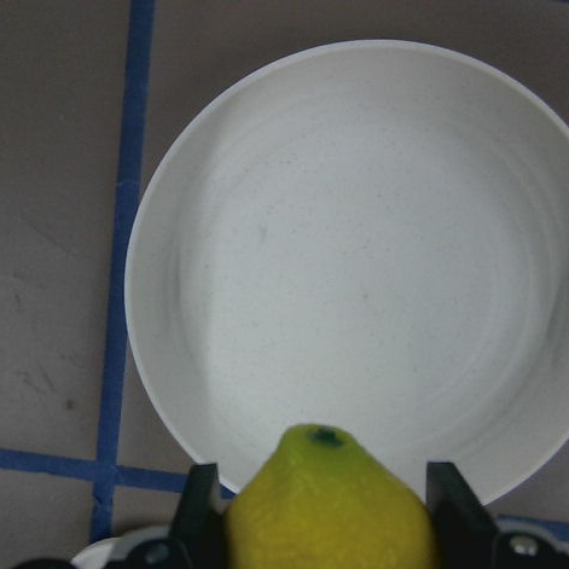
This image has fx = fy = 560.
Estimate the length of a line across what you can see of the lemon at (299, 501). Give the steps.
Real size ≈ 4.6 cm
Opposite edges: (232, 501), (422, 501)
Apparent size = 422 − 232 = 190 px
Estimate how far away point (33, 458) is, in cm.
26.4
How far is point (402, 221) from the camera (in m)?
0.241
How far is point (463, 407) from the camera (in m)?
0.252
